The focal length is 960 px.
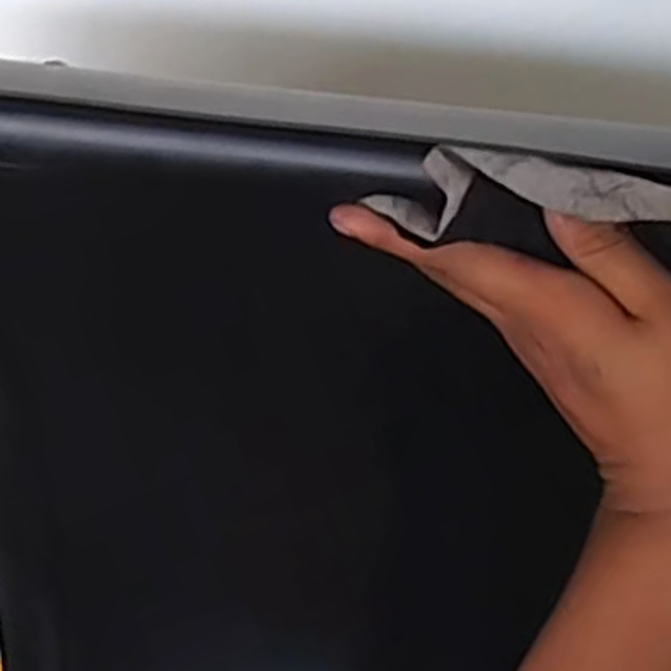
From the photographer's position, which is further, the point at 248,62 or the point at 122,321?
the point at 122,321

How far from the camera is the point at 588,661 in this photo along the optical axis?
1.066 ft

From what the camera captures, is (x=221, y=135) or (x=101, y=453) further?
(x=101, y=453)

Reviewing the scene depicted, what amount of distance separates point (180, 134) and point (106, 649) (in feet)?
2.256

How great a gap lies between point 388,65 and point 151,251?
1.002 ft

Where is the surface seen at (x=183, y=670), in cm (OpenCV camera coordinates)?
(-14.8, 32.6, 94.1)

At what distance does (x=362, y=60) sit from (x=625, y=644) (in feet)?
1.455

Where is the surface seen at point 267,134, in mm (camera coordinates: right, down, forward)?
(-25, -73, 352)

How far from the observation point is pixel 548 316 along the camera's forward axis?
33.5 centimetres

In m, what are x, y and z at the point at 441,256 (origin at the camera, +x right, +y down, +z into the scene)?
(0.039, -0.029, 0.353)

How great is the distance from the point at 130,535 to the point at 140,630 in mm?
93

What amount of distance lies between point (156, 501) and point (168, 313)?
0.182 meters

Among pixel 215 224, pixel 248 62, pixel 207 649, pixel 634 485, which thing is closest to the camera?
pixel 634 485

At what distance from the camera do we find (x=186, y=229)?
83.4cm

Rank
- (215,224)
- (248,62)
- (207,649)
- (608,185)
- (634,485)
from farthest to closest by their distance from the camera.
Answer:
(207,649) > (215,224) > (248,62) > (634,485) > (608,185)

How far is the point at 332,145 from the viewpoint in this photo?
13.63 inches

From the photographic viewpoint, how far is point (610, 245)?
1.075 ft

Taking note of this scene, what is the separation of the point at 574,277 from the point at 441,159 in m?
0.063

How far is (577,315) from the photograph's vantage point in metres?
0.330

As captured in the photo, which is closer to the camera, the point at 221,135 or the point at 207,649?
the point at 221,135

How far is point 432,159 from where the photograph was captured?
32.2 cm

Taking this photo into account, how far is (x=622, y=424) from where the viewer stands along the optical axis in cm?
33.7

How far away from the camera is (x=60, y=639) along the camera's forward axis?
2.920 ft
